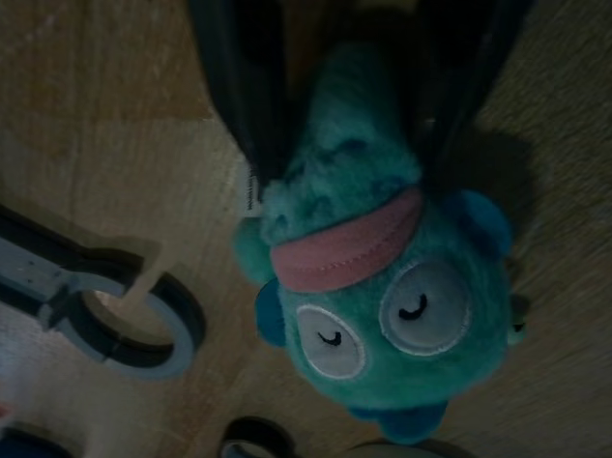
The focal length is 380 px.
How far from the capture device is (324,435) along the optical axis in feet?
0.72

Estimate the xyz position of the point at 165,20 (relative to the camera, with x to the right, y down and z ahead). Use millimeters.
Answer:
(-40, -60, 111)

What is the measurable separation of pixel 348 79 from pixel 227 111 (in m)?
0.03

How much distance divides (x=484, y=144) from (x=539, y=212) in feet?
0.10

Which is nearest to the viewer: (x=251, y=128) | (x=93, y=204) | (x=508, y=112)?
(x=251, y=128)

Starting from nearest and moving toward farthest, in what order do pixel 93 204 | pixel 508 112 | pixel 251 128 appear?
1. pixel 251 128
2. pixel 508 112
3. pixel 93 204

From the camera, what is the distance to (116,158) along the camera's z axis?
0.459 ft

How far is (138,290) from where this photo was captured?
17.6 centimetres

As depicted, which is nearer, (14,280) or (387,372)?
(387,372)

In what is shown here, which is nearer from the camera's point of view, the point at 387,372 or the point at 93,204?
the point at 387,372

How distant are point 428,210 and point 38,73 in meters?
0.13

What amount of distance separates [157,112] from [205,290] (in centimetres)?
7.9

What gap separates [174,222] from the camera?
0.497 ft

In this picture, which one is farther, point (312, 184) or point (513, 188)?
point (513, 188)

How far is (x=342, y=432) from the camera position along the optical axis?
0.701 feet

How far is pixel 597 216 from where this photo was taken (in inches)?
4.74

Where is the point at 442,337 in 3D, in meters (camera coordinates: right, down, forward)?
(0.031, 0.025, 0.086)

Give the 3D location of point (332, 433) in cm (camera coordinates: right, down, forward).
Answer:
(1.5, 11.7, 21.7)

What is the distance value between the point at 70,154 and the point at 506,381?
0.663ft

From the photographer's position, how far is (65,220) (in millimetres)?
161

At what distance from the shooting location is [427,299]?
3.30 inches

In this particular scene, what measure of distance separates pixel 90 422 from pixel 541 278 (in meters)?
0.29

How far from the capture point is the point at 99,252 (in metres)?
0.17
